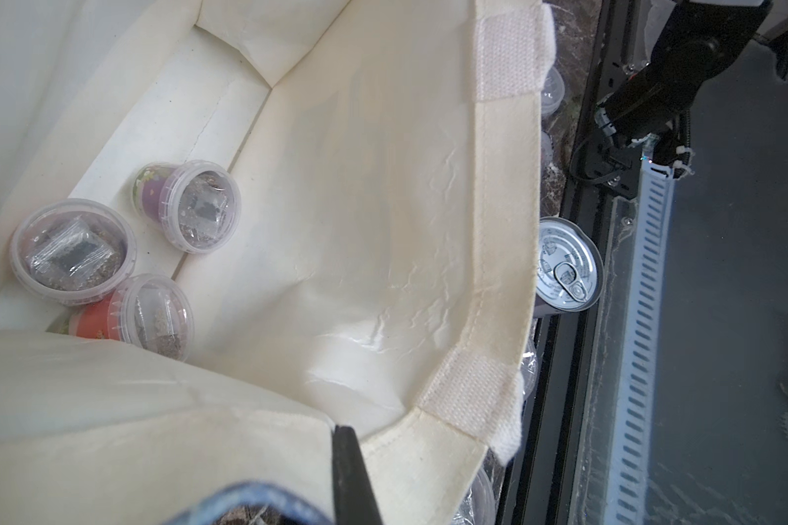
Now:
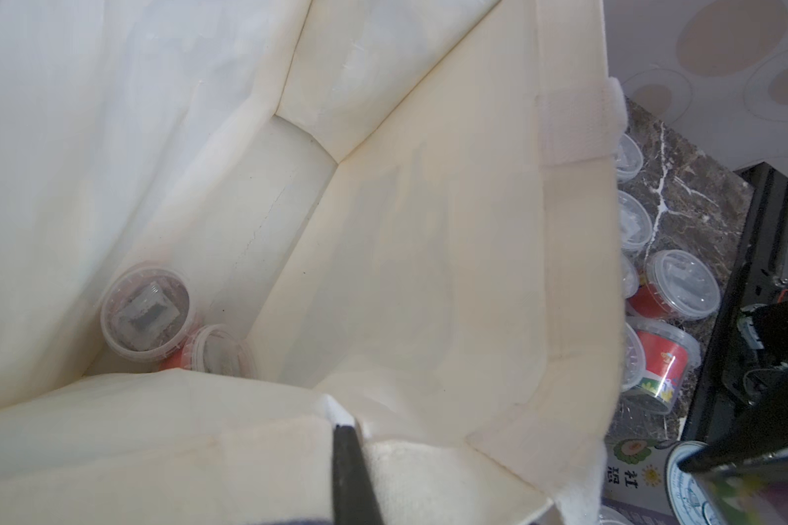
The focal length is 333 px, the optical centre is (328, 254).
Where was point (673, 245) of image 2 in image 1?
hidden
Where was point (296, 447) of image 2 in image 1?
moved
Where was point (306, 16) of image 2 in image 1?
out of view
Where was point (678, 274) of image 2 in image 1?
hidden
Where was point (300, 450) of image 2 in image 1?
moved
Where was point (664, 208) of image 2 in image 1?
hidden
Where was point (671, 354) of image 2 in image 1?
hidden
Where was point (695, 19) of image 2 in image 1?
out of view
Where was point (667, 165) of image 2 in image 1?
out of view
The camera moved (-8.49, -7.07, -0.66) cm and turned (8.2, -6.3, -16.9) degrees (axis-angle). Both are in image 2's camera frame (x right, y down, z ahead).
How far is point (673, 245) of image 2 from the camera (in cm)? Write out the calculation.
Same point in image 1: hidden, so can't triangulate
Depth by eye ≈ 44.5 cm
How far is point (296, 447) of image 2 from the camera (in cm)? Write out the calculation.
Same point in image 1: it moved, so can't triangulate
Depth by eye ≈ 7.5 cm
